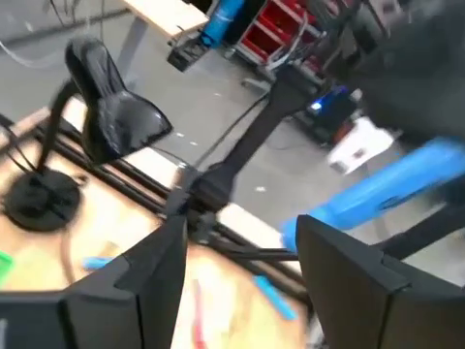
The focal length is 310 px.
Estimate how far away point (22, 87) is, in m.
1.896
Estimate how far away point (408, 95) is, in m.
0.150
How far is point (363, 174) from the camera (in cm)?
414.1
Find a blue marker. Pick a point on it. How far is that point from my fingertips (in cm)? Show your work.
Where the fingertips would meet: pixel (244, 232), depth ≈ 11.0 cm
Blue marker: pixel (267, 290), depth ≈ 71.7 cm
Ahead = object depth - fingertip depth = 71.7 - 11.0 = 60.7 cm
Right of the fingertips ≈ 10.9 cm
Down from the fingertips ≈ 24.0 cm
Straight-line distance = √(ahead² + right² + down²) = √(60.7² + 10.9² + 24.0²) = 66.2 cm
